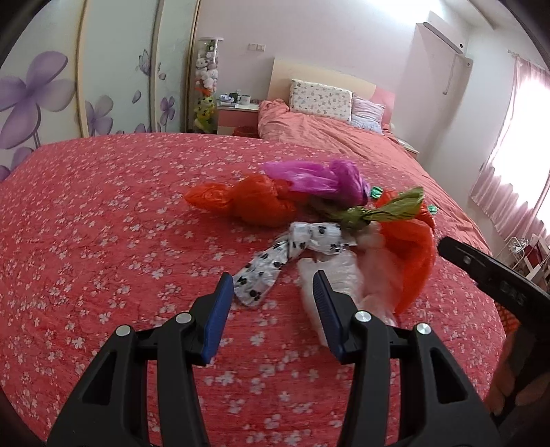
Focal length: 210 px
- For this image, determine the depth of the olive bag located at column 384, row 210. (Unit: centimeters)
- 19 centimetres
- For this image, determine the depth of the small orange bag located at column 254, row 203. (Unit: centimeters)
- 22 centimetres
- For this image, determine the depth of the red flowered cloth located at column 103, row 223. (Unit: centimeters)
- 20 centimetres
- For this image, determine the depth of the purple bag located at column 320, row 179. (Unit: centimeters)
- 25 centimetres
- For this image, determine the depth of the spot at column 379, row 128. (Unit: centimeters)
- 205 centimetres
